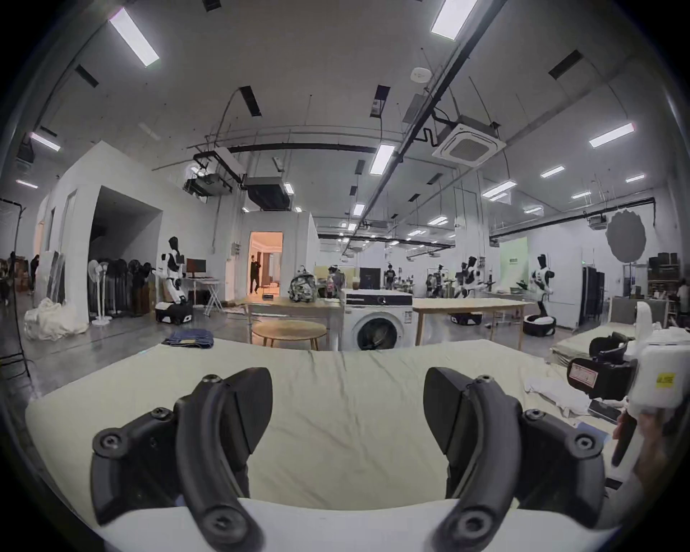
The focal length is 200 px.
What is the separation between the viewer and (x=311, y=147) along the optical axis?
376.6 cm

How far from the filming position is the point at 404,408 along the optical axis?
0.537m

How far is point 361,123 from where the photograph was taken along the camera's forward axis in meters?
4.551

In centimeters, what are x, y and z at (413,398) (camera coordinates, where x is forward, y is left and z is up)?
(59.2, -23.1, -41.3)

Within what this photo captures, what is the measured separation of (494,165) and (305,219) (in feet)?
22.924

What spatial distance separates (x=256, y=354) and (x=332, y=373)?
0.403 m

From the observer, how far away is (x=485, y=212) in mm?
6106

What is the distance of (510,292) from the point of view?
392.3 centimetres

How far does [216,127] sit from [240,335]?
18.980 feet

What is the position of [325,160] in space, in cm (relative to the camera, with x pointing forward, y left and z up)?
(671.3, 72.8, 426.3)

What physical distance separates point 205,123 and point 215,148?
2.423 meters

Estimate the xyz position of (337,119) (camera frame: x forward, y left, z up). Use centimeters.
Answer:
(444.9, 20.6, 421.0)

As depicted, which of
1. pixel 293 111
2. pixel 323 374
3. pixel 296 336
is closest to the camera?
pixel 323 374

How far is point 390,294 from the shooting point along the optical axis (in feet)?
5.540

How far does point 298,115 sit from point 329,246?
17.515ft

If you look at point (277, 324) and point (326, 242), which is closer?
point (277, 324)

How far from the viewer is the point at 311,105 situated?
153.75 inches

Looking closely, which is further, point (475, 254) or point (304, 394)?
point (475, 254)

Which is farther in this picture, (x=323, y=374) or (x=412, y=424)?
(x=323, y=374)

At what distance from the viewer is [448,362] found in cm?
87.3

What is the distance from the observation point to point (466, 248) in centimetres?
618.9

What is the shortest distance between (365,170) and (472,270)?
18.299ft

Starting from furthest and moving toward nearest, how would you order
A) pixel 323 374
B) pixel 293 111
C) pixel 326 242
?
pixel 326 242 → pixel 293 111 → pixel 323 374
